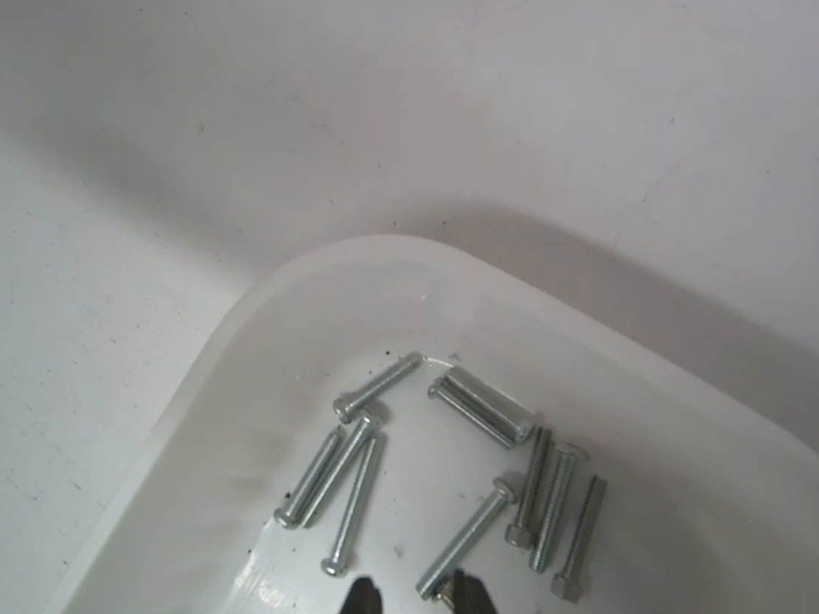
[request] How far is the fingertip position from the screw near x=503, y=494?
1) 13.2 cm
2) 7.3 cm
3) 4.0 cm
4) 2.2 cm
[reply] 2)
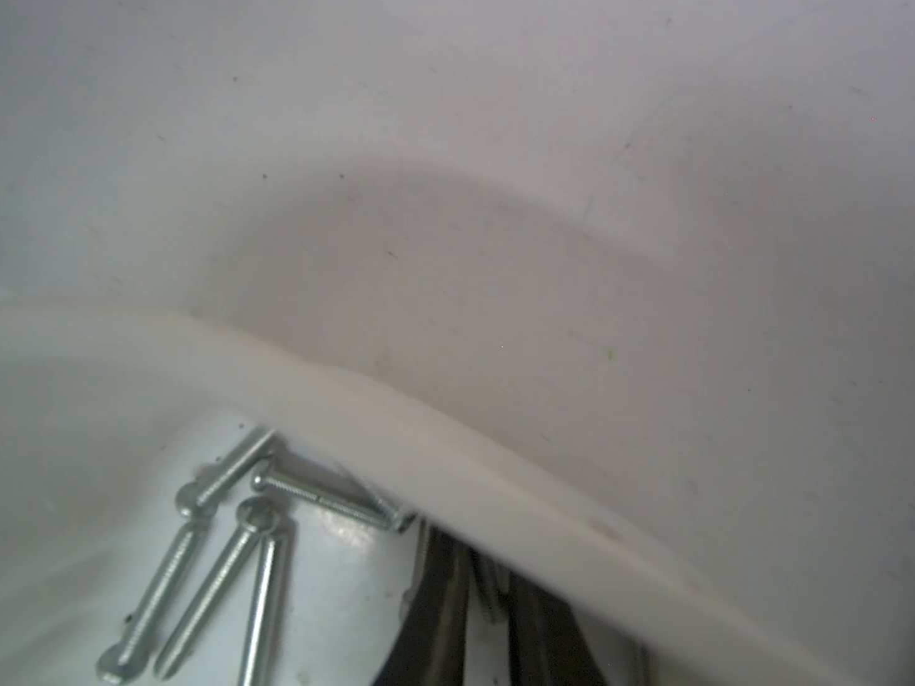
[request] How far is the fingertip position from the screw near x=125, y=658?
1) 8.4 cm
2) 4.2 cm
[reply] 1)
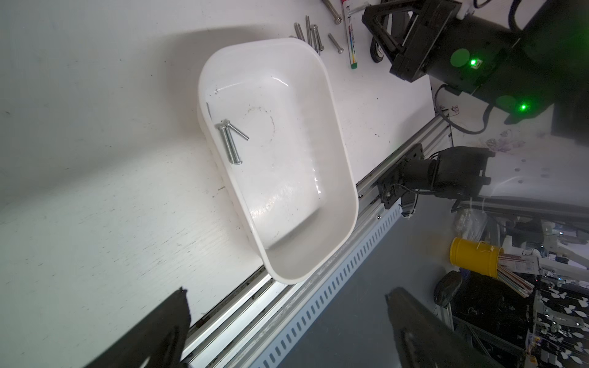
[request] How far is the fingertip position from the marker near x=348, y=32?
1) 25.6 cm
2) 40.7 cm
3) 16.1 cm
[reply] 2)
